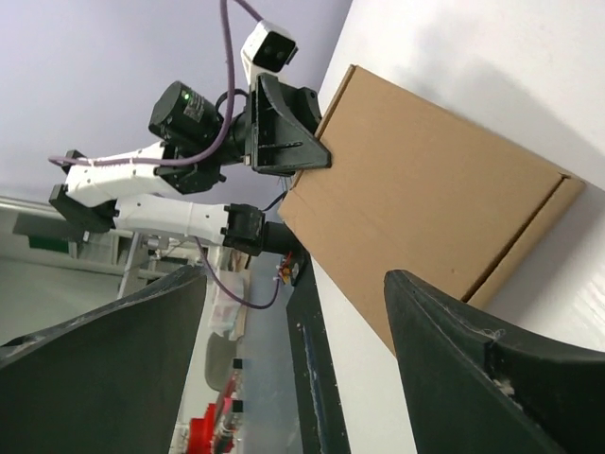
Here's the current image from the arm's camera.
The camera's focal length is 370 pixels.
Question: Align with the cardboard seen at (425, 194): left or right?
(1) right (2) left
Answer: (1)

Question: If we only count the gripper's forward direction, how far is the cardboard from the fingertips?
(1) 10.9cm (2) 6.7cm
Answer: (1)

